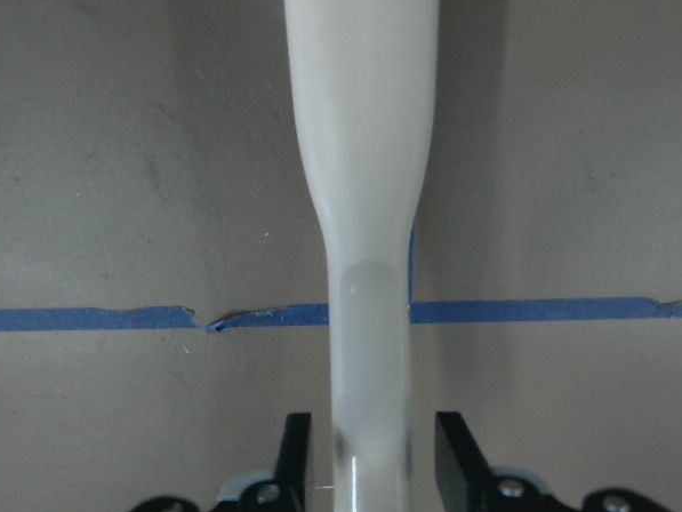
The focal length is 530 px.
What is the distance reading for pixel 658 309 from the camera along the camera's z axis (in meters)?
0.220

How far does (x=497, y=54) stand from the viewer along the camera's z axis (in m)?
0.181

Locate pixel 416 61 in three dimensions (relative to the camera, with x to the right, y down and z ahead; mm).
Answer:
(19, -49, 133)

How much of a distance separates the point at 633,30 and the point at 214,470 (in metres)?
0.245

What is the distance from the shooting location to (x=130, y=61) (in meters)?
0.179

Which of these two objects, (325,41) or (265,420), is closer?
(325,41)

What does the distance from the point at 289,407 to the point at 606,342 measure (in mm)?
138

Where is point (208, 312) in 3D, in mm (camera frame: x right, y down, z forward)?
(-54, 23, 214)

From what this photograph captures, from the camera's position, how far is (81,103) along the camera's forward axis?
0.603 ft

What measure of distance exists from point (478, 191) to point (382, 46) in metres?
0.084

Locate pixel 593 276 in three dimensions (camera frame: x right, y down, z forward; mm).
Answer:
(102, 8, 213)

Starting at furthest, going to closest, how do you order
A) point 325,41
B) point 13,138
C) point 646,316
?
point 646,316
point 13,138
point 325,41

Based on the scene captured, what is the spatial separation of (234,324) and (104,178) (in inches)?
2.93

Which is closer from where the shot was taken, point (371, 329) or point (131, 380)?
point (371, 329)

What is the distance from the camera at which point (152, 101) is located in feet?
0.605

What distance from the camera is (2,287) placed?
0.208 m

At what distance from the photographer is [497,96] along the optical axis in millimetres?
186

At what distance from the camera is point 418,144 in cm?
14.0

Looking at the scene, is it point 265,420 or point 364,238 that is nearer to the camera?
point 364,238

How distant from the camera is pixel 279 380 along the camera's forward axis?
8.90 inches

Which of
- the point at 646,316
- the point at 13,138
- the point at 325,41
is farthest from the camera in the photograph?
the point at 646,316

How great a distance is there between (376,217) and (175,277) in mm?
100

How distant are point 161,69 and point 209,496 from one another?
0.189 meters
